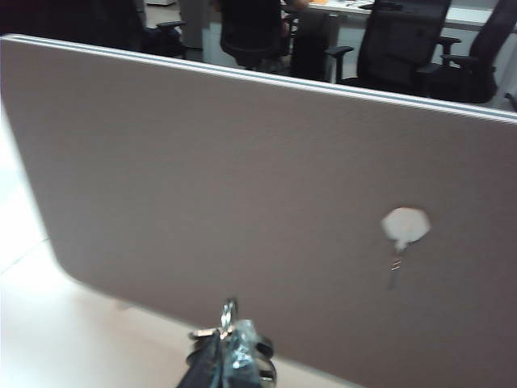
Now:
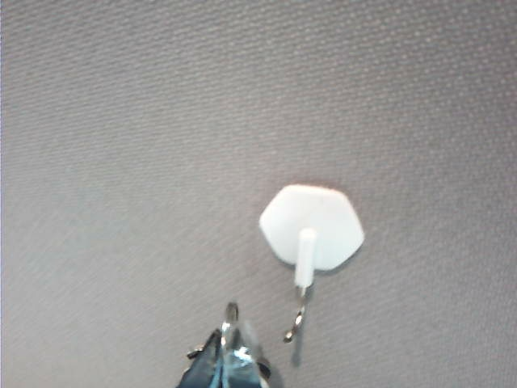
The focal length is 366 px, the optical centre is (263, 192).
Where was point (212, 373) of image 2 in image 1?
on the gripper
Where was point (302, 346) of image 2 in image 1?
[397, 279]
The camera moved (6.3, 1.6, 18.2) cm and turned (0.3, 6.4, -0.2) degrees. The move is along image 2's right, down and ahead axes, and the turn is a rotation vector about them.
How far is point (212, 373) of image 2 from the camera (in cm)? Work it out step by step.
In image 1: it moves with the camera, so can't triangulate
Depth ≈ 7.8 cm
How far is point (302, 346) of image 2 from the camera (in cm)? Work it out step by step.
In image 1: (397, 279)
Lens distortion: small
Without the rotation = (397, 279) rotated by (-0.3, -6.4, 0.2) degrees = (352, 278)
Parallax in y = 278 - 346 = -68 px
Pixels from centre = 278 - 192 = 86 px
Depth = (focal length · move down - pixels from centre · move ahead) / parallax = (366 · 1.6 - 86 · 18.2) / (-68) = (585.6 - 1565.2) / (-68) = -979.6 / (-68) = 14.4 cm
